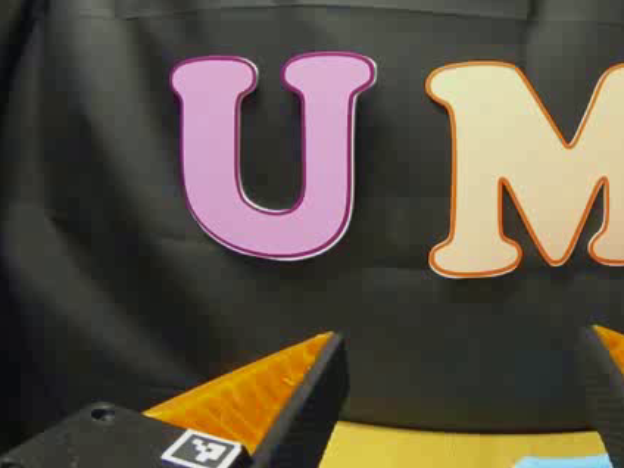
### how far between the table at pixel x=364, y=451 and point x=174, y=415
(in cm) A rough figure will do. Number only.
60

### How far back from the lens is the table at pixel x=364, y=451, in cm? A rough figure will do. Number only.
62

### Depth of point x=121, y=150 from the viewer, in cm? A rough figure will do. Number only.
70

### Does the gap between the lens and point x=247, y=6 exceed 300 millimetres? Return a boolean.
True

